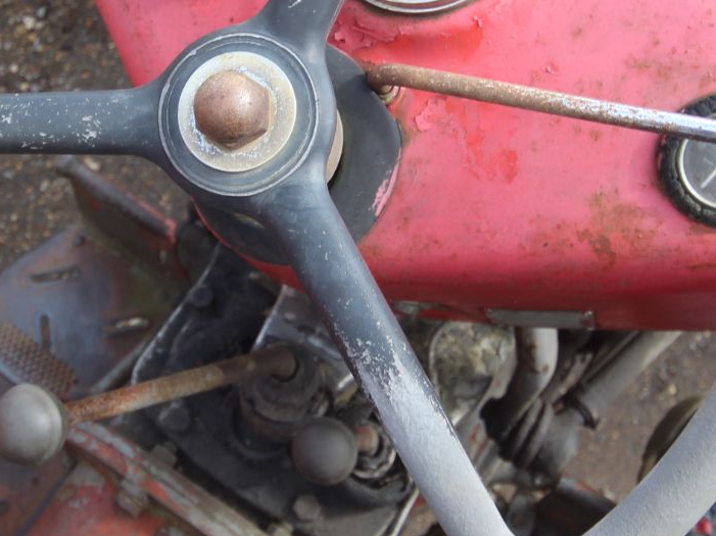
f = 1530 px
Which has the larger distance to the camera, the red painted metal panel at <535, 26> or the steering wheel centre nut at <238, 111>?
The red painted metal panel.
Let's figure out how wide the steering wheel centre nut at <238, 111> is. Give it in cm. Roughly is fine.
Approximately 4 centimetres.
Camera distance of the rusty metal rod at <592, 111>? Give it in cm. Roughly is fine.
Approximately 57 centimetres.
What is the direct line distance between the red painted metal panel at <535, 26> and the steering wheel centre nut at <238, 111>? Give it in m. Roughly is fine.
Approximately 0.18 metres.
